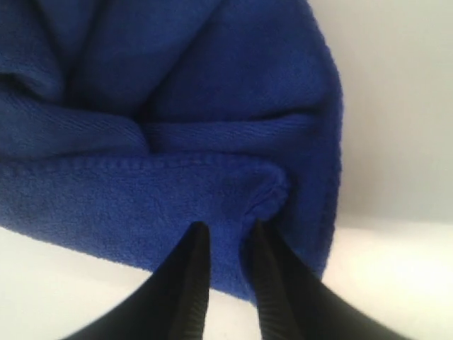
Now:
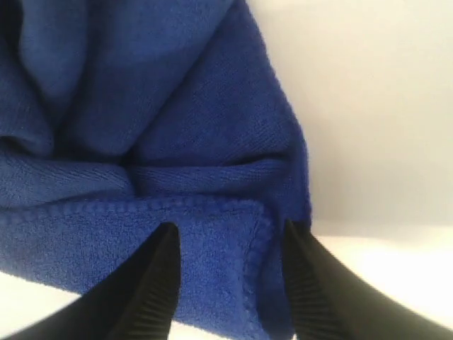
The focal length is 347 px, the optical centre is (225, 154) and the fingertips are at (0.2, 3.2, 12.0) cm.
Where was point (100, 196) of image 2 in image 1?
[113, 151]
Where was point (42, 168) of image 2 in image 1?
[51, 114]
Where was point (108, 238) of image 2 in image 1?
[121, 197]
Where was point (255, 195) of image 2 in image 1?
[280, 154]
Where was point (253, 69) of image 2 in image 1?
[287, 8]
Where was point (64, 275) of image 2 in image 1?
[72, 235]
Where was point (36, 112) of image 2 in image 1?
[45, 49]
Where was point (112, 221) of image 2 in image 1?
[125, 178]
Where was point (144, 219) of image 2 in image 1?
[161, 178]
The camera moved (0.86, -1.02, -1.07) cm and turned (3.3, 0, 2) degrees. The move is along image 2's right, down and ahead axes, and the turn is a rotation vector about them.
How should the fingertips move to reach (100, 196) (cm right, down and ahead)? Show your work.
Match in image 1: (113, 151)
Lens distortion: small
With the camera's turn undone = (113, 151) rotated by (-3.3, 0, -2) degrees = (113, 175)
Shift in y = 175 − 196 = -21 px
Pixels from centre = 175 − 154 = 21 px
Depth = (focal length × move down − pixels from centre × move ahead) / shift = (347 × (-1.02) − 21 × (-1.07)) / (-21) = (-353.94 − (-22.47)) / (-21) = -331.47 / (-21) = 15.8 cm
Right of the camera = (x − centre x) × depth / focal length = (100 − 225) × 15.8 / 347 = -5.7 cm
Down from the camera = (y − centre y) × depth / focal length = (196 − 154) × 15.8 / 347 = 1.9 cm
Offset = (right, down, depth) − fingertips = (-5.7, 1.9, 15.8) − (0.2, 3.2, 12.0) = (-5.9, -1.3, 3.8) cm
Between the fingers? no
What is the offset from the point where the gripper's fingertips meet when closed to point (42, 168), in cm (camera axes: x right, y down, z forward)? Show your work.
Match in image 1: (51, 114)
Lens distortion: small
With the camera's turn undone = (51, 114) rotated by (-3.3, 0, -2) degrees = (51, 140)
Shift in y = 140 − 168 = -28 px
Pixels from centre = 140 − 154 = -14 px
Depth = (focal length × move down − pixels from centre × move ahead) / shift = (347 × (-1.02) − (-14) × (-1.07)) / (-28) = (-353.94 − 14.98) / (-28) = -368.92 / (-28) = 13.2 cm
Right of the camera = (x − centre x) × depth / focal length = (42 − 225) × 13.2 / 347 = -7.0 cm
Down from the camera = (y − centre y) × depth / focal length = (168 − 154) × 13.2 / 347 = 0.5 cm
Offset = (right, down, depth) − fingertips = (-7.0, 0.5, 13.2) − (0.2, 3.2, 12.0) = (-7.2, -2.7, 1.2) cm
Between the fingers? no
